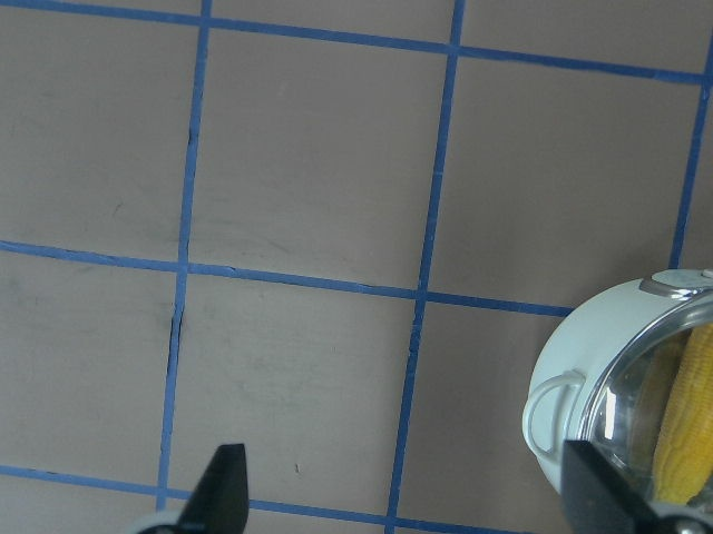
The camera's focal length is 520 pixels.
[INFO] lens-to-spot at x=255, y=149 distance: 504 mm
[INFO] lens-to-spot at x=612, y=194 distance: 499 mm
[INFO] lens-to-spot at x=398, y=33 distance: 491 mm
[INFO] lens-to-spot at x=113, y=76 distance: 502 mm
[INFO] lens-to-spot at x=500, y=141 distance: 498 mm
